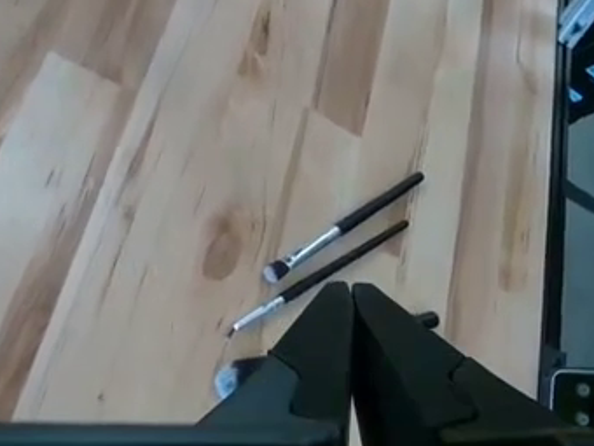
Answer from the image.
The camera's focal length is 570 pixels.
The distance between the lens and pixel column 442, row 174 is 38.1 centimetres.
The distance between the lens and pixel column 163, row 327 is 25.9 centimetres.
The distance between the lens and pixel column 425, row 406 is 6.4 centimetres.
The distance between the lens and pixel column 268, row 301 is 29.0 centimetres.
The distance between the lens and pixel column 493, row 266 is 38.9 centimetres.
